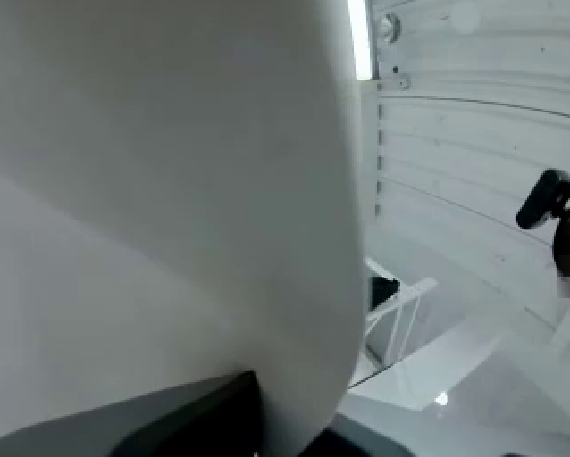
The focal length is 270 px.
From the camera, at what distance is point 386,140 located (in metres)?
2.510

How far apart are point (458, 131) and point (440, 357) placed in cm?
156.4

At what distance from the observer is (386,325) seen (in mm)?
1332

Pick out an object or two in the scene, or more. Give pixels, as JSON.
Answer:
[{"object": "tablecloth", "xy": [34, 150]}]

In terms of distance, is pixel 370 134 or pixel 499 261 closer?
pixel 499 261

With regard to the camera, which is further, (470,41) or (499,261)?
(499,261)

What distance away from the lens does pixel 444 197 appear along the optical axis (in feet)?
6.907

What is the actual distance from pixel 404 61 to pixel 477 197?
122.9 cm

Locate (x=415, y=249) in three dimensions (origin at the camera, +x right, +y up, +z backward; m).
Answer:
(1.278, -0.188, -2.549)

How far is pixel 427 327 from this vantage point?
2586 millimetres

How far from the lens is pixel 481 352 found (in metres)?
1.387

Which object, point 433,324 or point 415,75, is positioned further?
point 433,324

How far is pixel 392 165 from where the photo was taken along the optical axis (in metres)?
2.550

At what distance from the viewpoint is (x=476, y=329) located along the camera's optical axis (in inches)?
58.54

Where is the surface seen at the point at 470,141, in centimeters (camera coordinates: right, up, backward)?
(133.7, 63.0, -174.9)

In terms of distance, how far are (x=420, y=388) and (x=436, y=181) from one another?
5.281 ft

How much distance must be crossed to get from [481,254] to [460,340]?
805mm

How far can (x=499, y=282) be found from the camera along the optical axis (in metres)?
1.776
